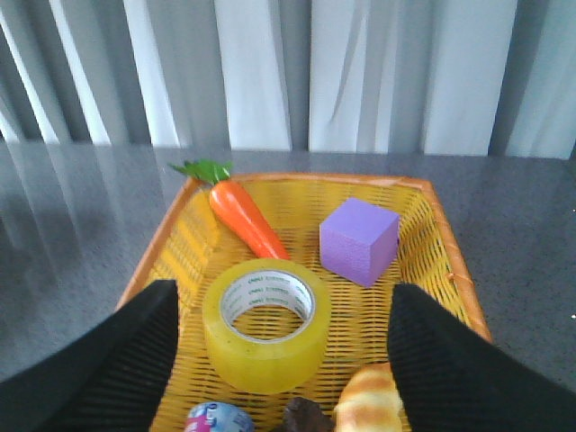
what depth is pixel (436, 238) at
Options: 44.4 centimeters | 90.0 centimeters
44.4 centimeters
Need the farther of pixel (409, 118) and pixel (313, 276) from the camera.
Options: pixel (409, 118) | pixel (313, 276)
pixel (409, 118)
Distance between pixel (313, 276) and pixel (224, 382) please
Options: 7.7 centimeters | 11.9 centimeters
11.9 centimeters
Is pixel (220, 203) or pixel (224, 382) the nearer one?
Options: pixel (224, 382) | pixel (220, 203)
pixel (224, 382)
